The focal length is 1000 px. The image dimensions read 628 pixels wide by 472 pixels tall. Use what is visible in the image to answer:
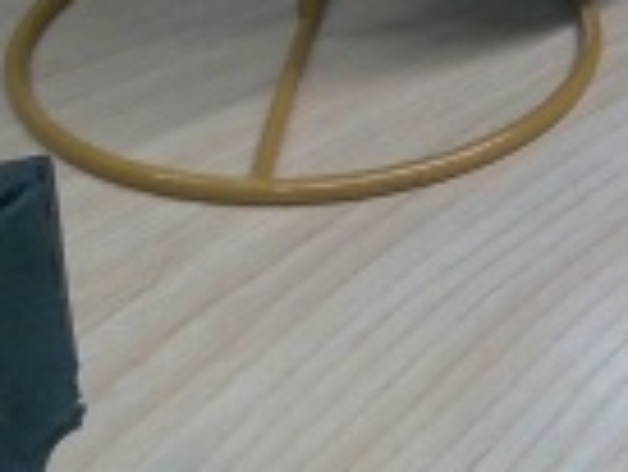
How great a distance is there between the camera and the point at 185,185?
0.223 metres

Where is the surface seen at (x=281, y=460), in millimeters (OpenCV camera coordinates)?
(-5, 36, 167)

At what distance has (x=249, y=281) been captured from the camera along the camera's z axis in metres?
0.202

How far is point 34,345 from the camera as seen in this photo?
0.090 meters

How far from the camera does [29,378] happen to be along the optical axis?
9.0 centimetres

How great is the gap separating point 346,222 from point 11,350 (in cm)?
13.1

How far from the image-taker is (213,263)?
20.7cm

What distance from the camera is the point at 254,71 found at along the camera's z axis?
0.871ft

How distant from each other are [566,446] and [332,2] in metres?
0.172

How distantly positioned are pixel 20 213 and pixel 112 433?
0.095 meters

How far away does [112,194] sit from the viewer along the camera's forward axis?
0.751ft

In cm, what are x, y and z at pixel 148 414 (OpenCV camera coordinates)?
(-2.7, 3.0, 17.7)

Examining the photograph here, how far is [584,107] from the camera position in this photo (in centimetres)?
24.2

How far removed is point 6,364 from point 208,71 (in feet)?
0.619

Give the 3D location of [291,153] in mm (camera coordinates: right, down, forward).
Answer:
(-5, -20, 234)

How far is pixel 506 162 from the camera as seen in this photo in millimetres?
226

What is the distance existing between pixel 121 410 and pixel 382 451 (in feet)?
0.152
